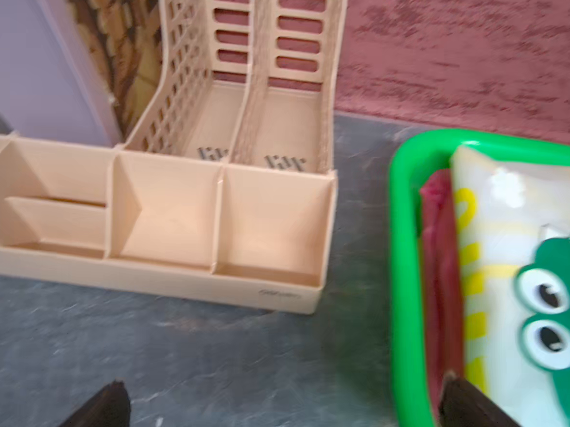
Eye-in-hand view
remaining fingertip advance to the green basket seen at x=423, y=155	20.0 cm
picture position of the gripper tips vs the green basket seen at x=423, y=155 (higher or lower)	lower
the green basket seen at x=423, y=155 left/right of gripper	right
